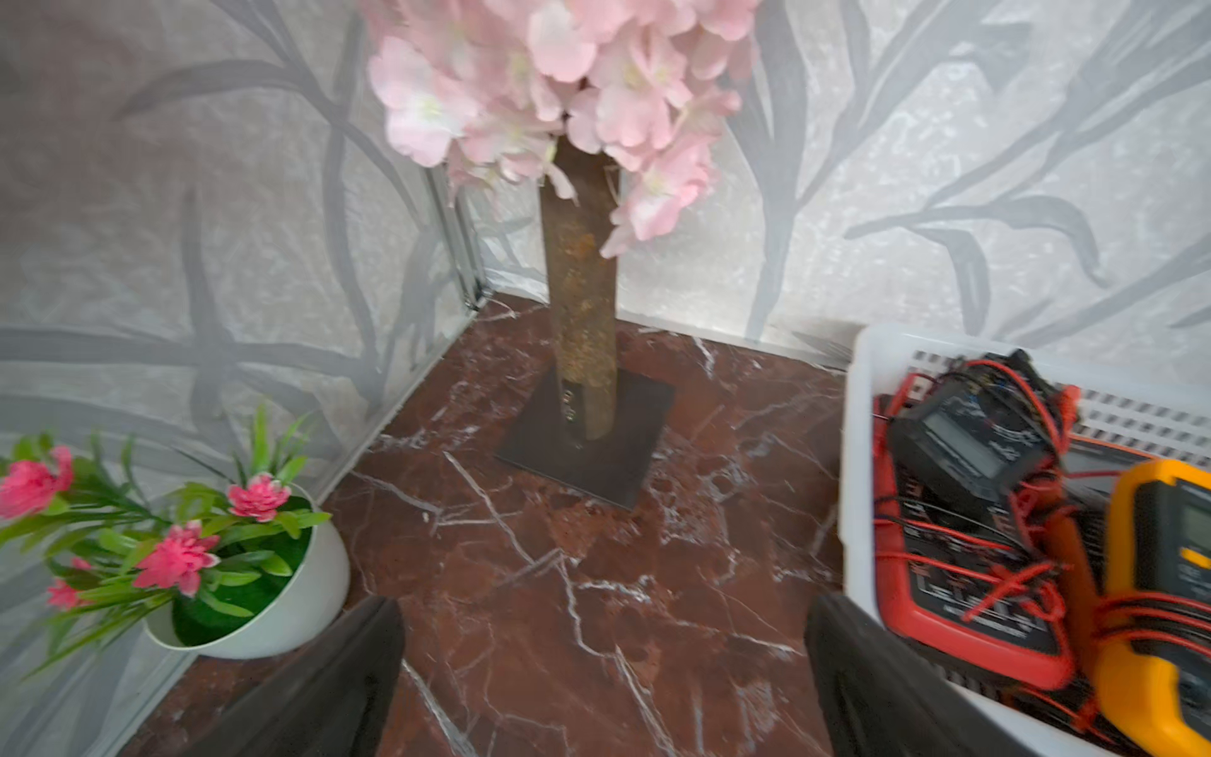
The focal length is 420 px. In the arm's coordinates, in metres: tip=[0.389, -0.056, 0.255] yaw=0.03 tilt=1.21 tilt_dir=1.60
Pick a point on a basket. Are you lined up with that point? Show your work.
Basket: pixel (859, 458)
Where the gripper would land, going straight down: (604, 731)
Error right in the image ≈ 0.167 m
Error up in the image ≈ 0.121 m
Image right, in the arm's axes = (cos(yaw), sin(yaw)) = (cos(0.03), sin(0.03)) = (1.000, 0.030)
Image up, in the arm's axes = (-sin(yaw), cos(yaw)) = (-0.030, 1.000)
Move = error right · image right + error up · image up = 0.167 · (1.000, 0.030) + 0.121 · (-0.030, 1.000) = (0.163, 0.126) m
Goal = tip + move = (0.389, -0.056) + (0.163, 0.126) = (0.552, 0.070) m
Distance to move = √(0.163² + 0.126²) = 0.206 m
Lined up (within 0.02 m)? 0.206 ≥ 0.02, so no
